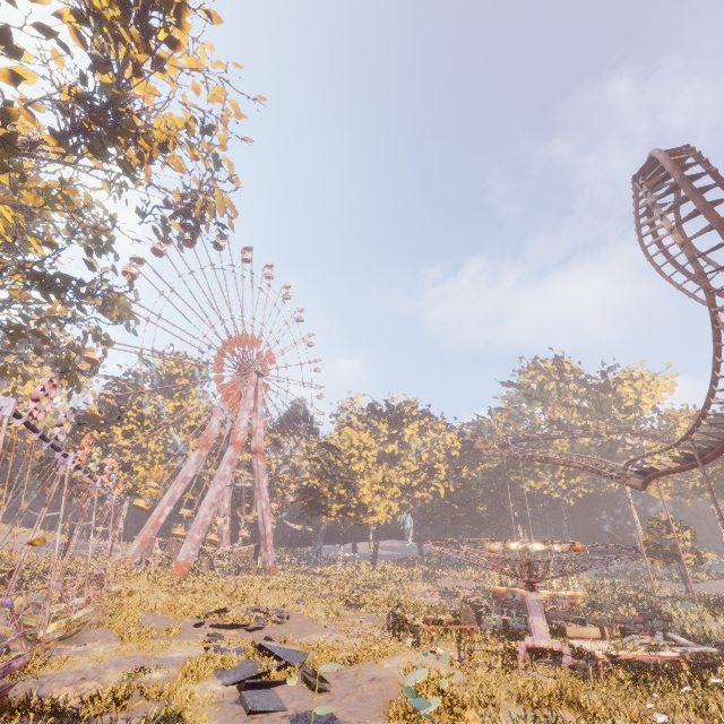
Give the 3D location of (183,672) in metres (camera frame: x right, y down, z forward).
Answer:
(-5.21, 9.09, 10.59)

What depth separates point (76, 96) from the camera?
1481 centimetres

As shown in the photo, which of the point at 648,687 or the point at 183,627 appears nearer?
the point at 648,687

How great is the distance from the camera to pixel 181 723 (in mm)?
7957

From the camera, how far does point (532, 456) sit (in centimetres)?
4378

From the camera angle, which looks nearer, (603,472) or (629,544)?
(603,472)

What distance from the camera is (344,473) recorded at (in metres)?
53.6

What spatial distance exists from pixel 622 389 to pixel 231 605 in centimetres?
6592

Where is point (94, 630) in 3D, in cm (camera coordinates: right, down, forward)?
(-1177, 1182, 1592)

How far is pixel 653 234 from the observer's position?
80.1 ft

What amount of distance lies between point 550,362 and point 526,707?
77.1 m

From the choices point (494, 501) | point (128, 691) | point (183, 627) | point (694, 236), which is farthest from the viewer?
point (494, 501)

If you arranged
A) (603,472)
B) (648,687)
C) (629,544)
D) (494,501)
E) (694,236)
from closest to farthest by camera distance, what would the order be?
(648,687), (694,236), (603,472), (629,544), (494,501)

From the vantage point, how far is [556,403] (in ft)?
232

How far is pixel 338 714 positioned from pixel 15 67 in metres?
25.4

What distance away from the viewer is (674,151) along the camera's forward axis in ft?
56.5

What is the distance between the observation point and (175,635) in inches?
621

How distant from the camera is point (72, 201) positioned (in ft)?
61.8

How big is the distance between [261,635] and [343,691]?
325 inches

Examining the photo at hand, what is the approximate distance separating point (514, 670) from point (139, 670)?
468 inches

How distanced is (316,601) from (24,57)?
111 ft

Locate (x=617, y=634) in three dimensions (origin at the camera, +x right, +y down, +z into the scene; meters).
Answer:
(10.39, 11.08, 14.74)

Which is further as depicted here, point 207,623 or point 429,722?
point 207,623
